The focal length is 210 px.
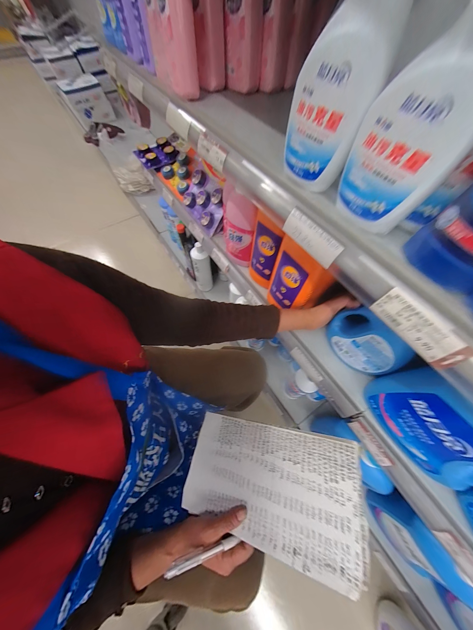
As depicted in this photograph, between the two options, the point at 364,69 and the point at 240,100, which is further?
the point at 240,100

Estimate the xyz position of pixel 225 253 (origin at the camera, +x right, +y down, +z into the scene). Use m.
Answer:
(-0.034, -0.190, 0.634)

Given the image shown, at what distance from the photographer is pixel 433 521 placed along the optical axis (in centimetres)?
37.7

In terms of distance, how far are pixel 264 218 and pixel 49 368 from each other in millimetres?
420

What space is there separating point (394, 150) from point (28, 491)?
1.460 ft

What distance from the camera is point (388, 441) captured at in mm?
405

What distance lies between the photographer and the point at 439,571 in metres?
0.46

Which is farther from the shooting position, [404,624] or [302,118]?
[404,624]

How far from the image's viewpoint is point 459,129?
0.17 meters

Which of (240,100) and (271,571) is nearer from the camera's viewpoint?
(240,100)

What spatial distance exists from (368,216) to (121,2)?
82.2 cm

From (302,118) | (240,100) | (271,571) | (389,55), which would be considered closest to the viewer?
(389,55)

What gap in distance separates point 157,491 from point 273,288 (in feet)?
1.60

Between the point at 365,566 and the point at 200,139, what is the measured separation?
0.70 meters

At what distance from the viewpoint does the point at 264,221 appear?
1.441 ft

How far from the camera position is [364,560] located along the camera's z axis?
0.26 meters

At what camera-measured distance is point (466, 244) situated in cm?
18.7

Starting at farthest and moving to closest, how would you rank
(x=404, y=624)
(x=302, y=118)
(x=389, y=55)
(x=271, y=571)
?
(x=271, y=571) → (x=404, y=624) → (x=302, y=118) → (x=389, y=55)

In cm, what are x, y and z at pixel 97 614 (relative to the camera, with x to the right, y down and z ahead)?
(-18.6, 40.1, 27.6)

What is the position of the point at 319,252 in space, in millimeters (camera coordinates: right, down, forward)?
(115, -86, 286)

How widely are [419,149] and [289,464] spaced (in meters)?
0.42

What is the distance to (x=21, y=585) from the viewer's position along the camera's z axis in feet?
0.49

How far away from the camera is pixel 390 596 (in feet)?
2.04
